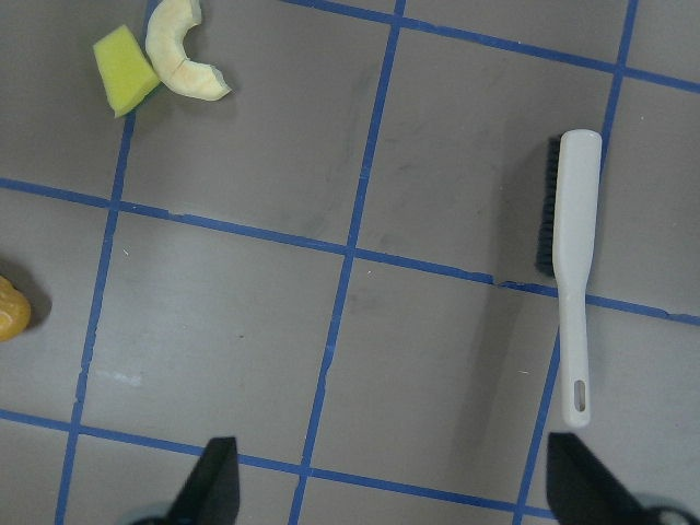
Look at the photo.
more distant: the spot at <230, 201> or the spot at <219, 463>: the spot at <230, 201>
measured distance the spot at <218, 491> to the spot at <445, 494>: 48 centimetres
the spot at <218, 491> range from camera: 12 centimetres
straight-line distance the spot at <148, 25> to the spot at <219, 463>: 51 centimetres
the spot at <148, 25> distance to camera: 51 centimetres
